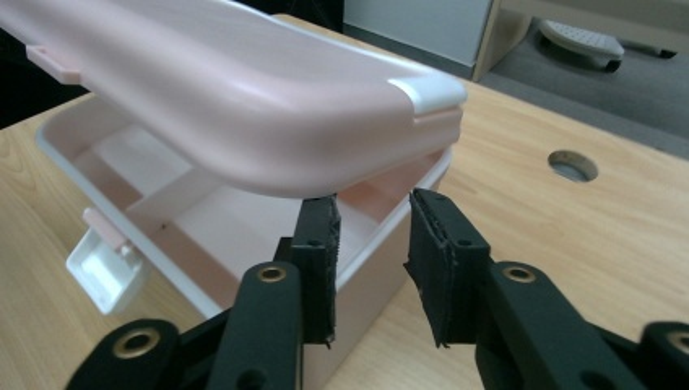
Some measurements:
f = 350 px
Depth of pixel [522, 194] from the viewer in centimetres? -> 35.0 centimetres
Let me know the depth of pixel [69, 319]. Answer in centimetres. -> 26.8 centimetres
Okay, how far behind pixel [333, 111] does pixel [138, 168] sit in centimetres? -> 15.1 centimetres
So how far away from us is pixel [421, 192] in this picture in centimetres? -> 10.0 centimetres
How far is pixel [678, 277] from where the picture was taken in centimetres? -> 28.7 centimetres
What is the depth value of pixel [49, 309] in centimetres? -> 27.3 centimetres
